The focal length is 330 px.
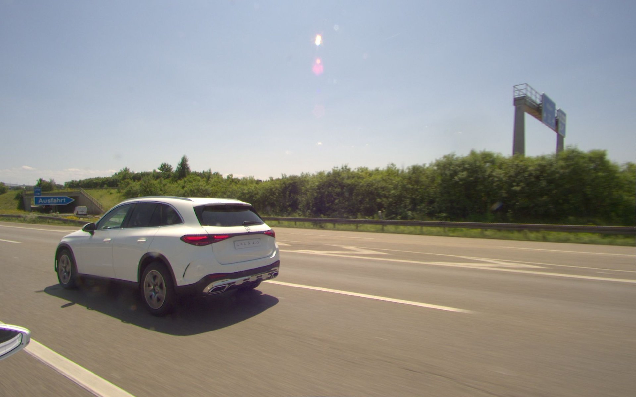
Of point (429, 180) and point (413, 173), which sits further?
point (413, 173)

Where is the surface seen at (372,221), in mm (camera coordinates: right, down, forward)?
(3578, 1094, 21385)

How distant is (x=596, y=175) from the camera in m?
16.9

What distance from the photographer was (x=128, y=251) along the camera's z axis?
15.9 ft

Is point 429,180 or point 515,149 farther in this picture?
point 515,149

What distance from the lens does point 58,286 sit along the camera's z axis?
6.13 m

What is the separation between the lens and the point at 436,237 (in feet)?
56.6

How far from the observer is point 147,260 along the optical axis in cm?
462

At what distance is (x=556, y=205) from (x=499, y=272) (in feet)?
51.3

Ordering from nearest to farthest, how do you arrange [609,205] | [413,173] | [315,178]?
[609,205], [413,173], [315,178]

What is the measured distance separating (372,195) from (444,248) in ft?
53.9

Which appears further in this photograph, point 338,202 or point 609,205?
point 338,202

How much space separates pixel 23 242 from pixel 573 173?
2656 cm

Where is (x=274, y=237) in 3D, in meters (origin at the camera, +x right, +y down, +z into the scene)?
(-0.52, 0.37, 3.86)

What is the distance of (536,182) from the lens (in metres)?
19.0

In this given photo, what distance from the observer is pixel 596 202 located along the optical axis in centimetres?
1712

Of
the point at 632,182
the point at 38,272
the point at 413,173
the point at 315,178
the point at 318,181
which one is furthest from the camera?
the point at 315,178

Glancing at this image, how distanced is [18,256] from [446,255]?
43.2ft

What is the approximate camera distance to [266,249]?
374cm

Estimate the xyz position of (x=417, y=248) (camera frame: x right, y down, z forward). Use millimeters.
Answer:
(3720, 1580, 12170)

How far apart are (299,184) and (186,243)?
29527 millimetres

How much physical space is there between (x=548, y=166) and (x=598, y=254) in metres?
9.14

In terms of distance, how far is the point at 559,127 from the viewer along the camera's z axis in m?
33.6
